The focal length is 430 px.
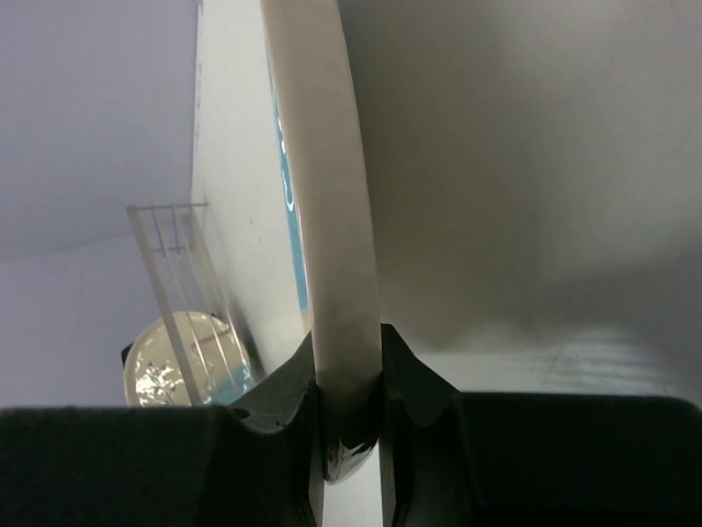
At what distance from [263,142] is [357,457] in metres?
0.285

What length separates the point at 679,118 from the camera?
86 mm

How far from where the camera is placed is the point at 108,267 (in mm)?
924

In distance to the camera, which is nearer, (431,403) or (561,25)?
(431,403)

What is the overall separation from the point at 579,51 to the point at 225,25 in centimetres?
31.5

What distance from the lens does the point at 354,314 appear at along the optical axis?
8.8cm

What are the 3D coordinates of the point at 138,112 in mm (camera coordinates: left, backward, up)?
(261, -514, 185)

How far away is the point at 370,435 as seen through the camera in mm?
99

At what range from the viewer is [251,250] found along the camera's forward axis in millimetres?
494

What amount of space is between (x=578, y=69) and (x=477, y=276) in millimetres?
75

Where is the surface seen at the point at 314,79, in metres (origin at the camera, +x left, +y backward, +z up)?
(0.007, -0.076, 0.033)

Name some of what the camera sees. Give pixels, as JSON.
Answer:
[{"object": "dish rack", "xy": [180, 276]}]

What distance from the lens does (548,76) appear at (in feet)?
0.355

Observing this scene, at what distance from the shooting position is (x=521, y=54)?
113 millimetres

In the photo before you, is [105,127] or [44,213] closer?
[105,127]

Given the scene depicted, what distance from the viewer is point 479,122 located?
132 millimetres

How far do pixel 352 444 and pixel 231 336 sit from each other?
0.592 meters

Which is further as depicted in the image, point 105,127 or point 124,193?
point 124,193
